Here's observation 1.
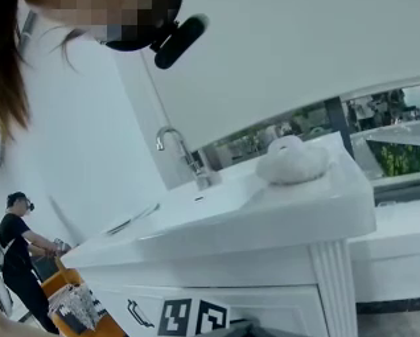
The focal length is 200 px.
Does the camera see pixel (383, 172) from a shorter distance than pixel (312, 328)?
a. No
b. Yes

a. No

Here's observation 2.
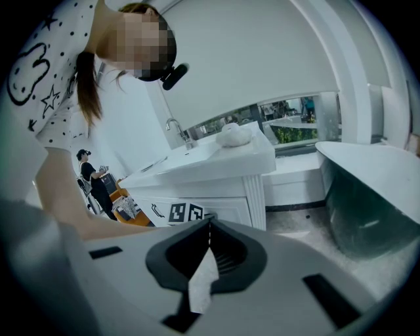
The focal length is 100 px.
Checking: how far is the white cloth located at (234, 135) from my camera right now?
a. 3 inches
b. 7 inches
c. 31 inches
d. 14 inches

d. 14 inches

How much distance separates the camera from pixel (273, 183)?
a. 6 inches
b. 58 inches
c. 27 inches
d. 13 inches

c. 27 inches

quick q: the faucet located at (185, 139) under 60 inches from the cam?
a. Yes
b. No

a. Yes

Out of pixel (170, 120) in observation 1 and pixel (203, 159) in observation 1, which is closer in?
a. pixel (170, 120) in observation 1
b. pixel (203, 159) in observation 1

b. pixel (203, 159) in observation 1

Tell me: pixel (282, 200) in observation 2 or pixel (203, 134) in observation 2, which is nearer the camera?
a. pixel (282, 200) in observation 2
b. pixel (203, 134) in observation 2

a. pixel (282, 200) in observation 2

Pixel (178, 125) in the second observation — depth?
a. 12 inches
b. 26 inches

b. 26 inches

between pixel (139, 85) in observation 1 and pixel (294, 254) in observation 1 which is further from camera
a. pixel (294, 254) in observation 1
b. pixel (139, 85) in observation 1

b. pixel (139, 85) in observation 1

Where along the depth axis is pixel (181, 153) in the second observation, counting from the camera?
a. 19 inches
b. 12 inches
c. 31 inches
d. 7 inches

c. 31 inches

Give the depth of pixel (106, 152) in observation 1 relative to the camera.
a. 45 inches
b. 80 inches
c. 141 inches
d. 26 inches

a. 45 inches

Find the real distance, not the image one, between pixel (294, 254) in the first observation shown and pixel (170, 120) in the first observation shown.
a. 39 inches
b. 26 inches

a. 39 inches

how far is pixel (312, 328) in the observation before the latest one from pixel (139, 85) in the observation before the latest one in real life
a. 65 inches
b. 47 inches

b. 47 inches

